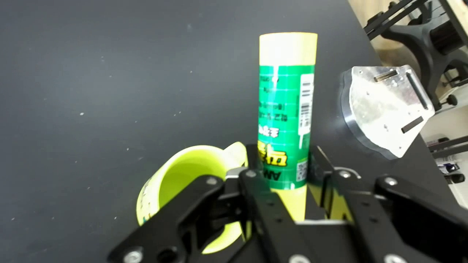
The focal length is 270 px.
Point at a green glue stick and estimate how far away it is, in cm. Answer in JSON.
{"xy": [287, 98], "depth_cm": 14.7}
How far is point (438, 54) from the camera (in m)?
2.230
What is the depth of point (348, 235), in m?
0.091
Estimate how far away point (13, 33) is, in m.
0.277
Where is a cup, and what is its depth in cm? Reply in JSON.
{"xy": [179, 171], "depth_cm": 25.6}
